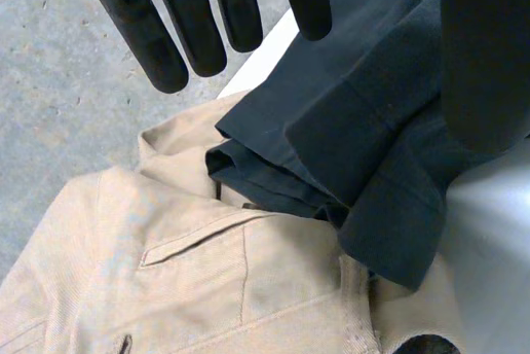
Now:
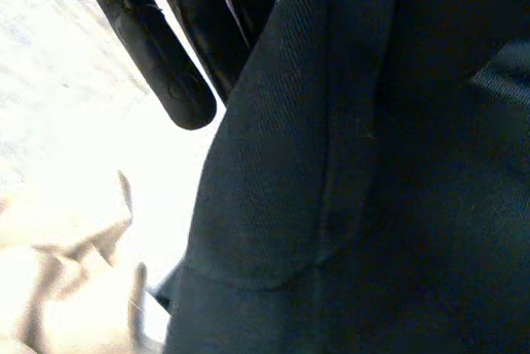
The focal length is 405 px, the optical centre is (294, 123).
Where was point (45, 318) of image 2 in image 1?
[226, 189]
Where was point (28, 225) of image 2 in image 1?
[192, 138]
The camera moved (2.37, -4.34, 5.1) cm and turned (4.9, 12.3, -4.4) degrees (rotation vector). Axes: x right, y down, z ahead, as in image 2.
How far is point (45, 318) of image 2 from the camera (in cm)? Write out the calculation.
In image 1: (226, 189)
Lens distortion: small
With the camera's turn undone = (226, 189) rotated by (-4.9, -12.3, 4.4) degrees = (123, 221)
Shift in y = 221 - 318 = -97 px
Pixels from centre = 221 - 123 = 98 px
Depth = (focal length × move down - pixels from centre × move ahead) / shift = (405 × (-4.34) - 98 × 5.1) / (-97) = (-1757.7 - 499.8) / (-97) = -2257.5 / (-97) = 23.3 cm
